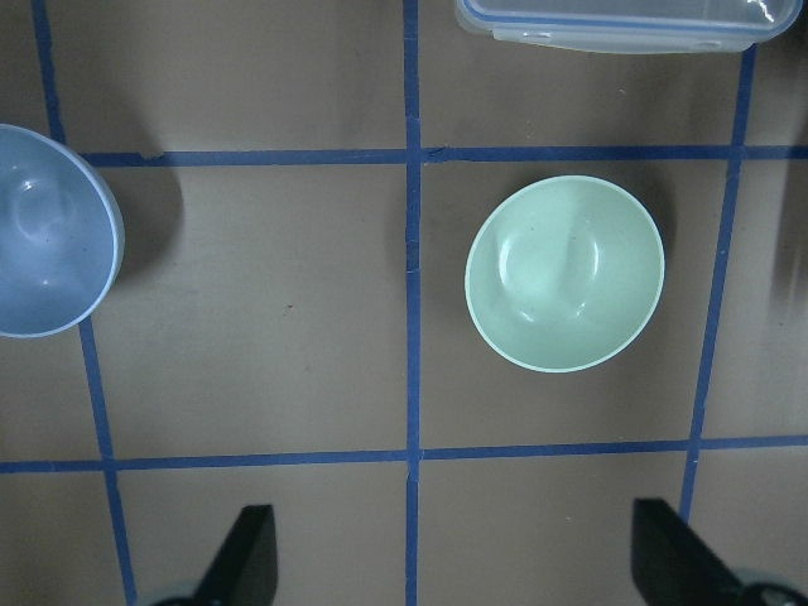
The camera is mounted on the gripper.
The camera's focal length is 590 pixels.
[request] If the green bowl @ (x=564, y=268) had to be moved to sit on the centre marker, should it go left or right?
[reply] Left.
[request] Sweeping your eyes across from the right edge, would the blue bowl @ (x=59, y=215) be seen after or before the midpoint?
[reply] After.
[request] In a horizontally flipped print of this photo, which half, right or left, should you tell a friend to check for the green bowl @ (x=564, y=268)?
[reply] Left.
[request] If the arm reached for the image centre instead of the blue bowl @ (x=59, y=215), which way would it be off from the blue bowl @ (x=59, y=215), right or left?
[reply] Right.
